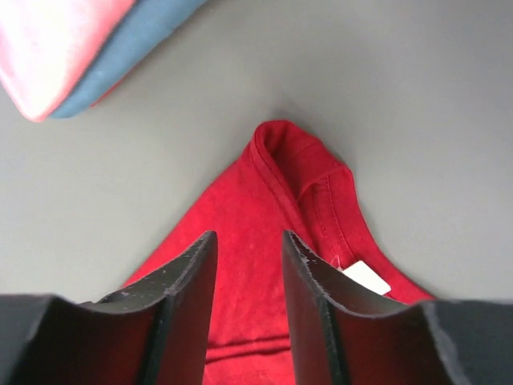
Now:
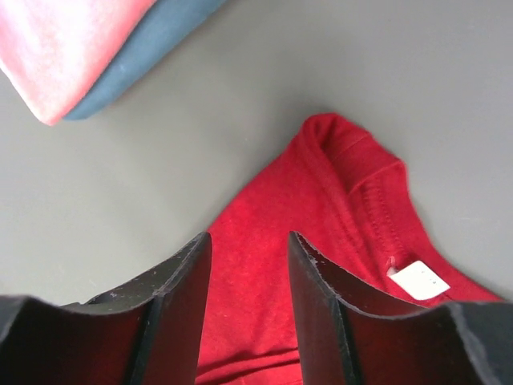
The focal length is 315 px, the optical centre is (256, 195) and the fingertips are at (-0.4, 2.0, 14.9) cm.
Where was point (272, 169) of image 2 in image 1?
[229, 172]
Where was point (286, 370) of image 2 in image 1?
[245, 360]
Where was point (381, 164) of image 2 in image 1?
[328, 168]
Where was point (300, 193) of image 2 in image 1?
[253, 194]
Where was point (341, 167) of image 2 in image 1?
[292, 171]
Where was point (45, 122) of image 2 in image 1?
[32, 119]
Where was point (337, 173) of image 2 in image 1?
[284, 176]
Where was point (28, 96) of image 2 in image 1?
[18, 96]
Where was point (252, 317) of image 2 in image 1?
[215, 308]
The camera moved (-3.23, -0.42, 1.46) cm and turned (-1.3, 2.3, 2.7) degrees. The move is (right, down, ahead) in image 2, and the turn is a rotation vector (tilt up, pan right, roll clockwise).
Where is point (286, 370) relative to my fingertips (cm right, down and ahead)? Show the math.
In image 1: (245, 360)
Lens distortion: small
Without the rotation = (245, 360) rotated by (1.3, -2.3, -2.7) degrees = (240, 352)
Shift in x = 240 - 286 = -46 px
Pixels from centre = 240 - 256 = -16 px
Depth = (focal length * move right - pixels from centre * move ahead) / shift = (315 * (-3.23) - (-16) * 1.46) / (-46) = (-1017.45 - (-23.36)) / (-46) = -994.09 / (-46) = 21.6 cm
Right of the camera = (x - centre x) * depth / focal length = (286 - 256) * 21.6 / 315 = 2.1 cm
Down from the camera = (y - centre y) * depth / focal length = (370 - 195) * 21.6 / 315 = 12.0 cm
From the fingertips = (right, down, depth) - fingertips = (2.1, 12.0, 21.6) - (-0.4, 2.0, 14.9) = (2.5, 10.0, 6.7) cm
Between the fingers? no
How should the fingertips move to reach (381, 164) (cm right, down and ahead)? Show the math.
In image 1: (328, 168)
Lens distortion: small
Without the rotation = (328, 168) rotated by (1.3, -2.3, -2.7) degrees = (313, 158)
Shift in x = 313 - 381 = -68 px
Pixels from centre = 313 - 256 = 57 px
Depth = (focal length * move right - pixels from centre * move ahead) / shift = (315 * (-3.23) - 57 * 1.46) / (-68) = (-1017.45 - 83.22) / (-68) = -1100.67 / (-68) = 16.2 cm
Right of the camera = (x - centre x) * depth / focal length = (381 - 256) * 16.2 / 315 = 6.4 cm
Down from the camera = (y - centre y) * depth / focal length = (164 - 195) * 16.2 / 315 = -1.6 cm
From the fingertips = (right, down, depth) - fingertips = (6.4, -1.6, 16.2) - (-0.4, 2.0, 14.9) = (6.8, -3.6, 1.3) cm
Between the fingers? no
